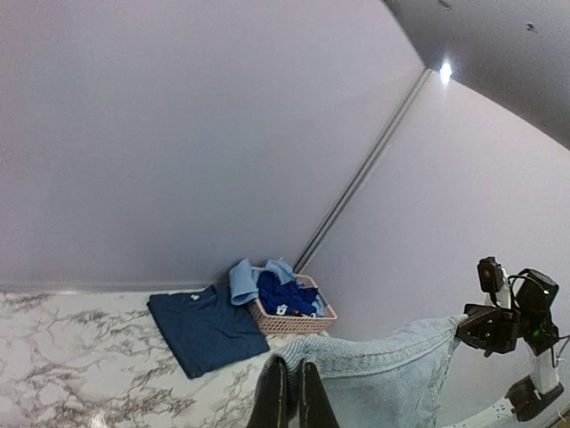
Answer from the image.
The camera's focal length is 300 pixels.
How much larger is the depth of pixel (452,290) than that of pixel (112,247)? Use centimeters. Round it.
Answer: 19 cm.
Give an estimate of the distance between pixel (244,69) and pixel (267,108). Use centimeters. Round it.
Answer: 11 cm.
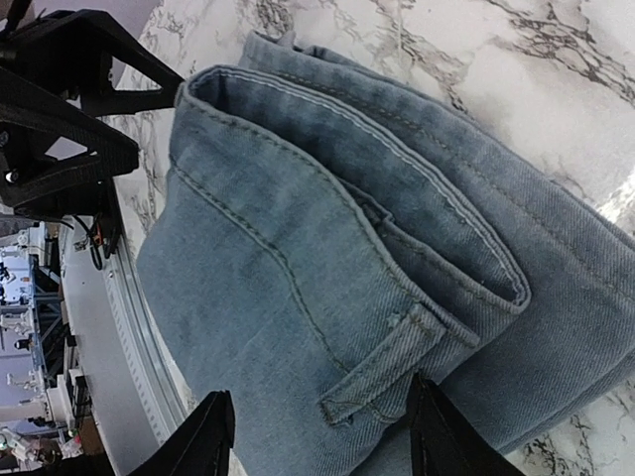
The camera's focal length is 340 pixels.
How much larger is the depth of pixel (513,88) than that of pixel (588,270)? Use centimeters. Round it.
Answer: 4 cm.
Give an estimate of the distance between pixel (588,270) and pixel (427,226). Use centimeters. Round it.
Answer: 6 cm.
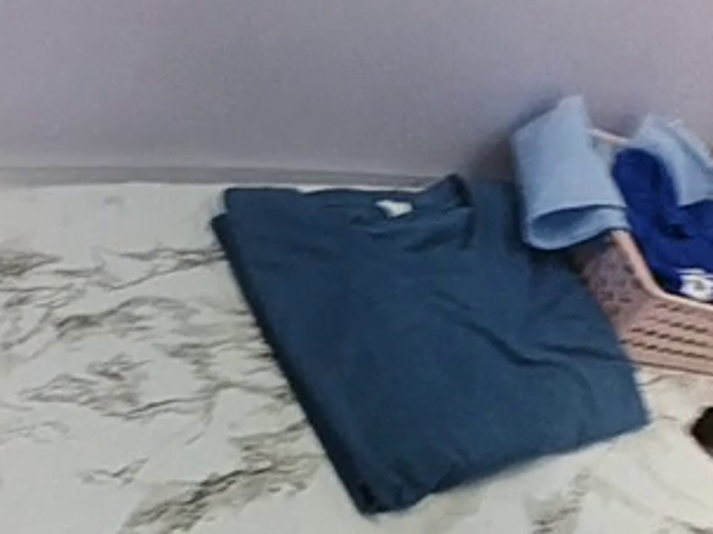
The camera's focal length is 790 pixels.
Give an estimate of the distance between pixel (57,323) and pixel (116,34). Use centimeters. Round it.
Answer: 18 cm.
